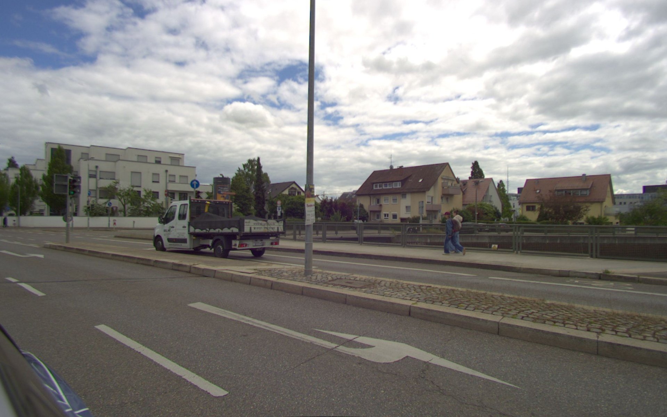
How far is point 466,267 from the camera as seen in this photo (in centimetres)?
1110

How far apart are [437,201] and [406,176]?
802 cm

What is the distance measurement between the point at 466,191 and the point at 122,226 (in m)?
65.5

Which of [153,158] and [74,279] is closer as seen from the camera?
[74,279]

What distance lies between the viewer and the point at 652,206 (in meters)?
51.3

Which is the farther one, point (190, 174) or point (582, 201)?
point (190, 174)

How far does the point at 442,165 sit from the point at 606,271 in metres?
51.8

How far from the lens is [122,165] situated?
2094 inches

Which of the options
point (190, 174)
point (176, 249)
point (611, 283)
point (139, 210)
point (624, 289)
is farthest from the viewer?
point (190, 174)

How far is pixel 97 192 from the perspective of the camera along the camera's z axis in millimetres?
53164

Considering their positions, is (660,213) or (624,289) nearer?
(624,289)

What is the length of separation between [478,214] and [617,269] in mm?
43573

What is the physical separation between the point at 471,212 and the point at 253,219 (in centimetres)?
5354

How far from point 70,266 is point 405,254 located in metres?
11.4

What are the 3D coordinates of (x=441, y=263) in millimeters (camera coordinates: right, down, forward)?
(3799, 1847, 11699)

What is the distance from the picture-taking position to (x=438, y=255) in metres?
13.1

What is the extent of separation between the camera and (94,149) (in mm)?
53819

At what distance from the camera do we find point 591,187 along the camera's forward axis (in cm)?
6308

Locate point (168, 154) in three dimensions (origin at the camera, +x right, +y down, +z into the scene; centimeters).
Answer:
(-2727, -879, 5919)

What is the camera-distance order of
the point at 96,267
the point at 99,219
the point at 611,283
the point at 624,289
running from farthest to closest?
the point at 99,219 → the point at 96,267 → the point at 611,283 → the point at 624,289

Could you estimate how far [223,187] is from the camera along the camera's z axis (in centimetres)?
2977

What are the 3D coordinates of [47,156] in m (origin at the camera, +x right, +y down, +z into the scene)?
(-45.16, -7.91, 55.62)

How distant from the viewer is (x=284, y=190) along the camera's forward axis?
7985 centimetres
